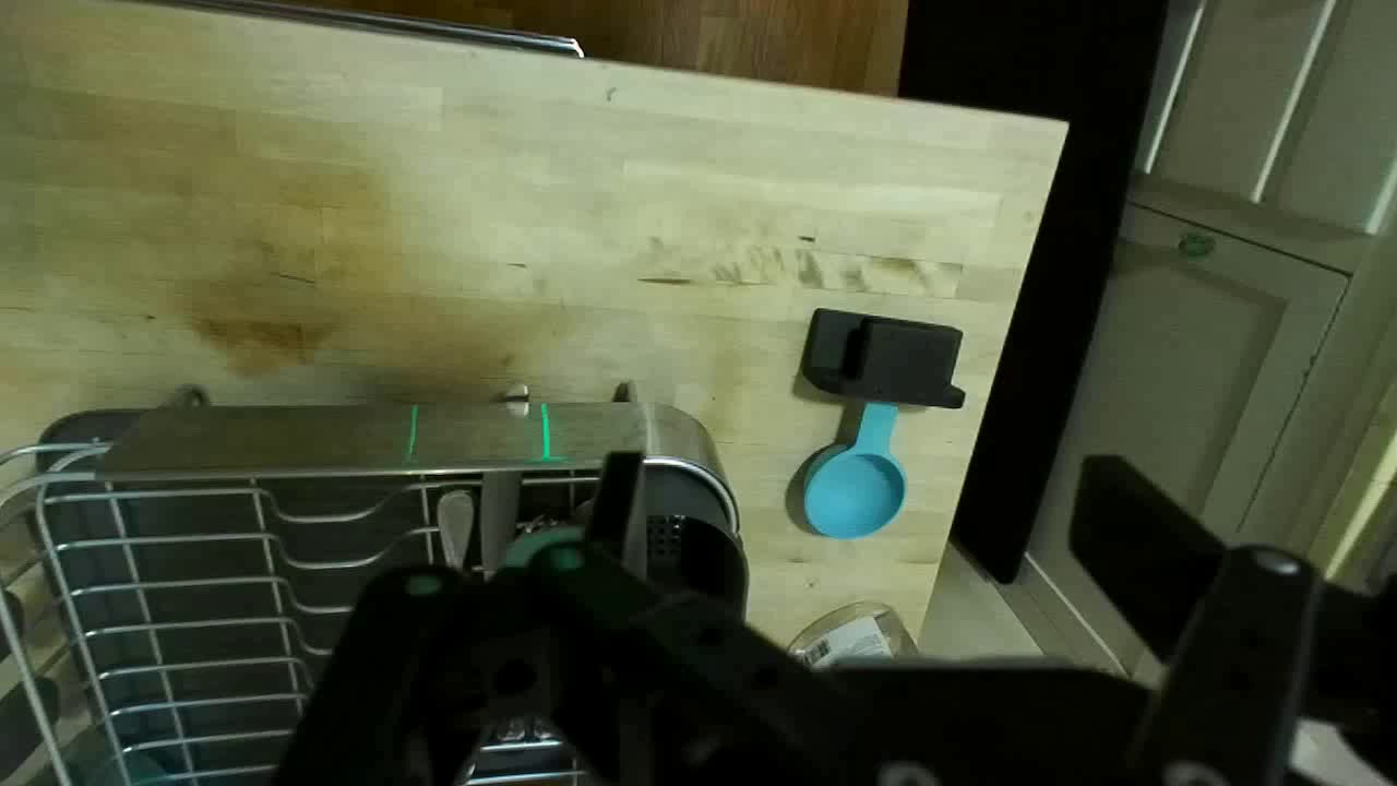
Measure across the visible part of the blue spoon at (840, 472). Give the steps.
Physical size ≈ 6.3 cm
Opposite edges: (807, 477), (900, 465)
Size in the image = √((900 - 807)² + (477 - 465)²) = 94 px
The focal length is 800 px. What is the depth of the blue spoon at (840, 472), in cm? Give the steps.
Depth = focal length · physical size / size in the image = 800 · 6.3 / 94 = 53.6 cm
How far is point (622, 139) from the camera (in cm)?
45.2
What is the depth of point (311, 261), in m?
0.45
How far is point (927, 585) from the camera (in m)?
0.62
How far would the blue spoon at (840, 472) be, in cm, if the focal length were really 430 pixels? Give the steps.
Depth = focal length · physical size / size in the image = 430 · 6.3 / 94 = 28.8 cm
